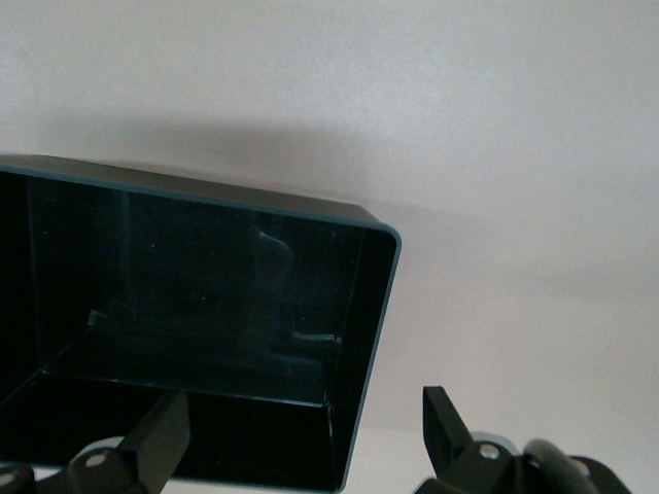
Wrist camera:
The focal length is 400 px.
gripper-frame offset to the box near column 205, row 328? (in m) Left: 0.115 m, down: 0.048 m, forward: 0.234 m.
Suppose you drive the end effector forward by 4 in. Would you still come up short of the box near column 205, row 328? Yes.
